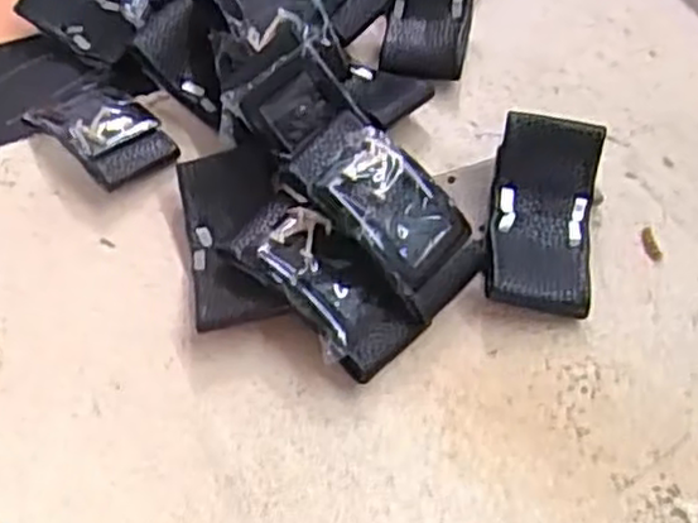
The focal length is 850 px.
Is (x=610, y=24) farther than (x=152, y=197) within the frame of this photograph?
Yes

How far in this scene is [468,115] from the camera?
0.29 meters

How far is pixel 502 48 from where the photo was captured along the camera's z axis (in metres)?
0.30

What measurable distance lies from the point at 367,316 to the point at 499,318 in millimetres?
39

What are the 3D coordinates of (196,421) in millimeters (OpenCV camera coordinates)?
(-41, 43, 229)

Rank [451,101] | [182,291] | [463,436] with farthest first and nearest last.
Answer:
[451,101], [182,291], [463,436]

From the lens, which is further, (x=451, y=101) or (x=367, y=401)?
(x=451, y=101)

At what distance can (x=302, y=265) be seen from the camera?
0.23 metres

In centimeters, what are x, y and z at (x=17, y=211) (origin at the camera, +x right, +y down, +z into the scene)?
(-10.8, -1.6, 26.9)

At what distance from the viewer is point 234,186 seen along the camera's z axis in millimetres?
259

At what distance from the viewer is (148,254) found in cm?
25.9

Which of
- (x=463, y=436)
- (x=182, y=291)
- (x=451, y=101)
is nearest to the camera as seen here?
(x=463, y=436)

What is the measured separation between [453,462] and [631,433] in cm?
4.7

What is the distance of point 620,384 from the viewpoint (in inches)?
9.20

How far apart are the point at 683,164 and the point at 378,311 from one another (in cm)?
11.4

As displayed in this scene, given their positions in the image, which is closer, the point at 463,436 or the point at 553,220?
the point at 463,436

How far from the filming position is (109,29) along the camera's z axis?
0.34m

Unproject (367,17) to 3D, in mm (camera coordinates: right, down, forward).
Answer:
(7, -87, 302)

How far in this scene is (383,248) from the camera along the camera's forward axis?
0.23 meters

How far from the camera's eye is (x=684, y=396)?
232 mm

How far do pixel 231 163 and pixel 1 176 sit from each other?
0.262 ft

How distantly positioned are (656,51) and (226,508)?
0.21 m

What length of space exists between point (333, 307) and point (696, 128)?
0.465ft
